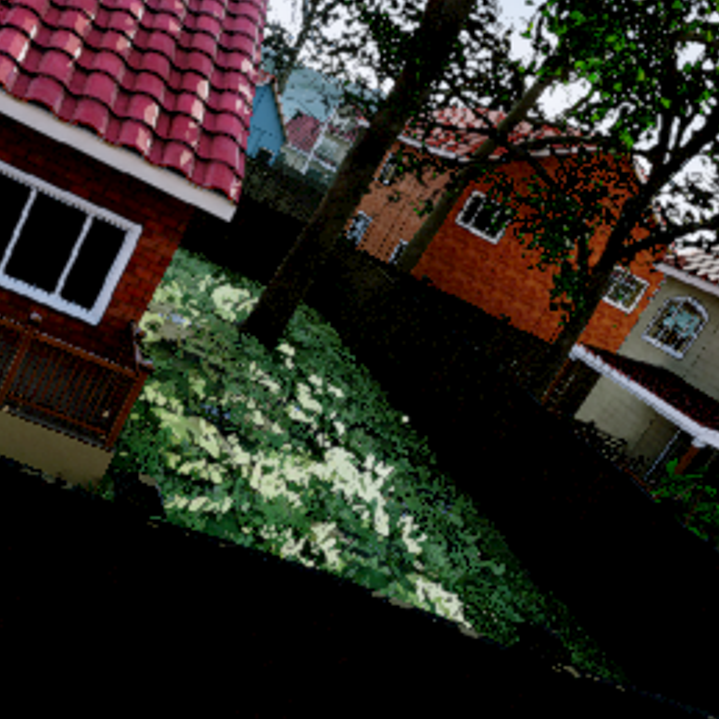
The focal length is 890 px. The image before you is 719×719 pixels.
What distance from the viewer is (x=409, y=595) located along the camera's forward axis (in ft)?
41.0

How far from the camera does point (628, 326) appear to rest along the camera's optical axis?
131ft

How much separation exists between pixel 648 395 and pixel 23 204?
17506 mm

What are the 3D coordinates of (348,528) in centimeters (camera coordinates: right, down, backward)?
(-27, 256, -1355)

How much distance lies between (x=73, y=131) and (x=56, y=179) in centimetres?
91

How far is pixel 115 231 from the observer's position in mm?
10747

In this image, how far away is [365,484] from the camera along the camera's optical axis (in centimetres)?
1575

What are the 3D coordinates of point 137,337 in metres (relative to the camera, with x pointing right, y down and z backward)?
(-2.72, -0.27, -10.41)

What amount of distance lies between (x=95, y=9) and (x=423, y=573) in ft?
29.7

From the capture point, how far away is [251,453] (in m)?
14.1

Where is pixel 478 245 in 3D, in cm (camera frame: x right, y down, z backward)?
(431, -445, -3644)

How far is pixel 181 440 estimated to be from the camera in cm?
1274

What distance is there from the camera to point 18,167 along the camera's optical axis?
10.1 m

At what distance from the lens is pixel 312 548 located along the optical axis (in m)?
12.2

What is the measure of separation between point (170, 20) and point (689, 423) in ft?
51.4

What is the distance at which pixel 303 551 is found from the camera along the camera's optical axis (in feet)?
38.6
